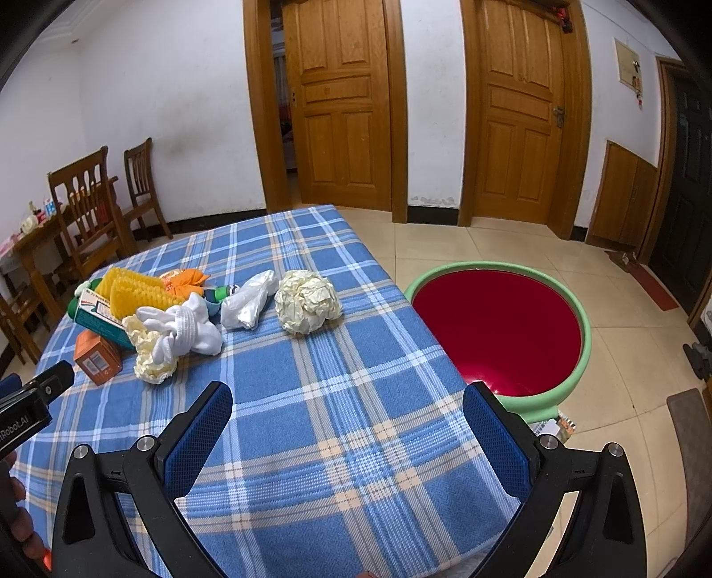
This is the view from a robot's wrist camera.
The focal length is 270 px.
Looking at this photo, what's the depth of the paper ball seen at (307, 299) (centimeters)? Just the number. 21.8
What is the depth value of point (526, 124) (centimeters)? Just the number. 132.1
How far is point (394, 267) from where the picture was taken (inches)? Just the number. 53.1
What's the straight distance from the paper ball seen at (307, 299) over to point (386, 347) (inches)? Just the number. 2.9
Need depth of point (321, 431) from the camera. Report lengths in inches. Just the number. 6.6
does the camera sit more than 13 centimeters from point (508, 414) no
